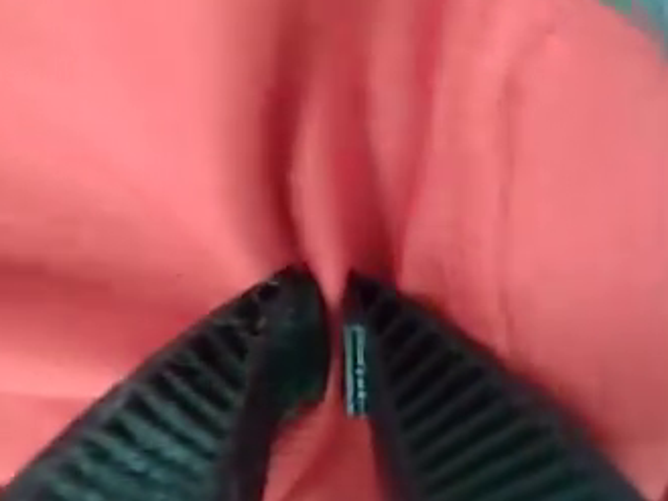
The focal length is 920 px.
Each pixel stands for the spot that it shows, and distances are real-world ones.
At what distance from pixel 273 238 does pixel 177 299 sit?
2.0 centimetres

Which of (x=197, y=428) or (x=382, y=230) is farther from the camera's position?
(x=382, y=230)

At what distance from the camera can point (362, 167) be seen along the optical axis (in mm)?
126

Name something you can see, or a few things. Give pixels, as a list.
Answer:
- red shirt [59,41]

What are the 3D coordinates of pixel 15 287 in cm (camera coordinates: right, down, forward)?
(-4.8, 0.5, 14.3)

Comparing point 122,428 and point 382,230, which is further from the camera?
point 382,230

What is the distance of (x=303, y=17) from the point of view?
115mm

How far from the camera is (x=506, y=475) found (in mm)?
94

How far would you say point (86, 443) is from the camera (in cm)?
10.0

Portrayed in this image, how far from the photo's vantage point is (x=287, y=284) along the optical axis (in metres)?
0.128

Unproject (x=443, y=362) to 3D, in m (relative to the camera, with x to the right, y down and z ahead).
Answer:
(0.013, 0.013, 0.112)

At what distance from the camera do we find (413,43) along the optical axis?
11.6cm

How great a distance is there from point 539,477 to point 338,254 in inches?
1.91

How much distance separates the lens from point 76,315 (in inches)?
5.63

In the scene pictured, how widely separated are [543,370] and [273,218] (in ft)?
0.140

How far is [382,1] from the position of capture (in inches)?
4.48
